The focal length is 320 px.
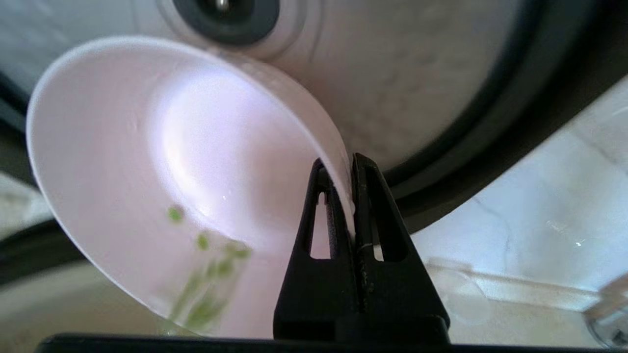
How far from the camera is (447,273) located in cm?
46.5

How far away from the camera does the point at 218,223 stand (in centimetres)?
21.3

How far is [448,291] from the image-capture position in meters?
0.46

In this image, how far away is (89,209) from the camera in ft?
0.58

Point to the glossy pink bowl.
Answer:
(162, 162)

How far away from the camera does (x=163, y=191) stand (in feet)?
0.67
